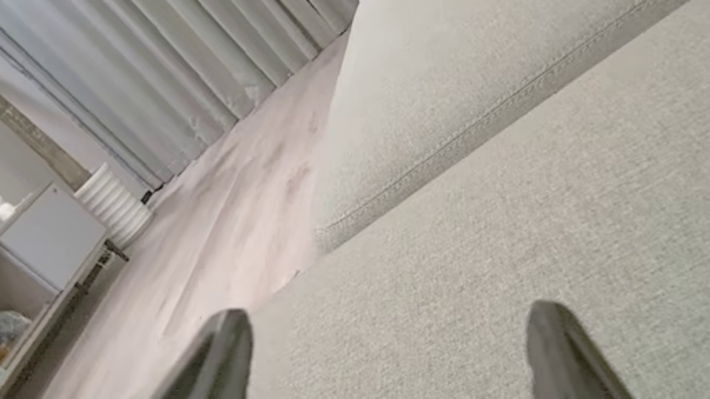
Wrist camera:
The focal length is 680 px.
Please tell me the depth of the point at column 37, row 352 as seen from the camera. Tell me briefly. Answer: Roughly 10.2 ft from the viewpoint.
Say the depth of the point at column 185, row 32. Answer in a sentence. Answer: I'd estimate 12.9 ft.
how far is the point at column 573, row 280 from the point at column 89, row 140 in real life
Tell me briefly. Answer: About 14.0 ft apart.
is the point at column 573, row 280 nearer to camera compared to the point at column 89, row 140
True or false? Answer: true
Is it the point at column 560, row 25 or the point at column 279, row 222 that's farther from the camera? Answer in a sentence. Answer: The point at column 279, row 222 is farther.
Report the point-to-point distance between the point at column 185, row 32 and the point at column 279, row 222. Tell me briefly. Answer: 7.3 ft or so.
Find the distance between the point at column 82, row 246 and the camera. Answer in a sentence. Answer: The depth is 10.1 ft.
